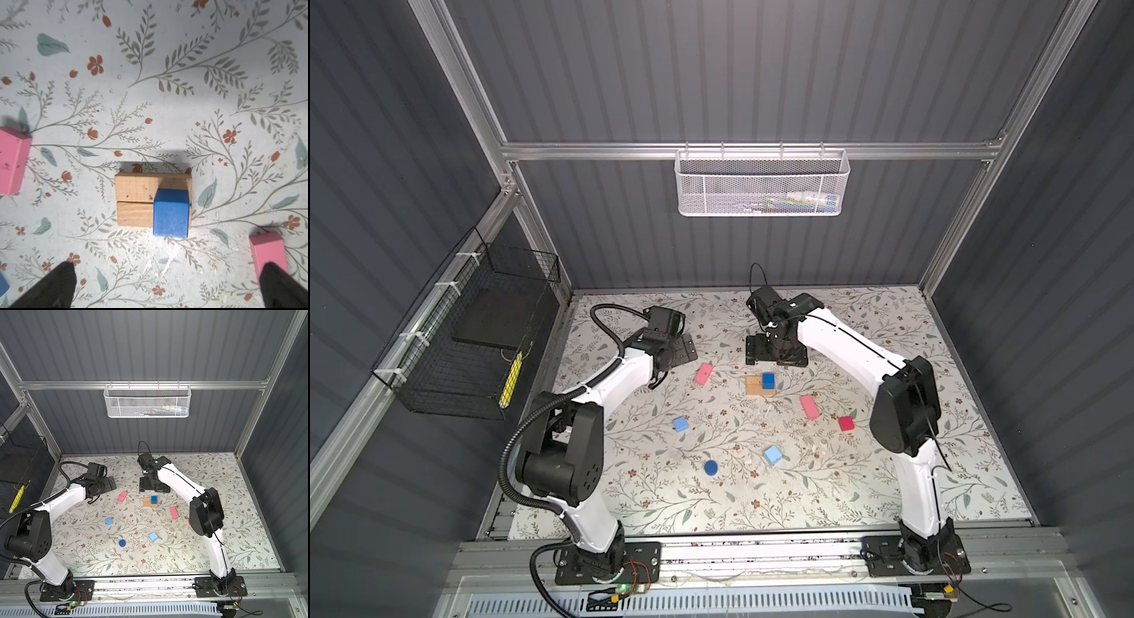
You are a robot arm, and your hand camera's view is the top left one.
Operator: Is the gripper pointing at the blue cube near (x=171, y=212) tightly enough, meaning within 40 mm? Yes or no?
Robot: yes
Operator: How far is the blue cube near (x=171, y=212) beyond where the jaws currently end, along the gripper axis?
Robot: Roughly 0.061 m.
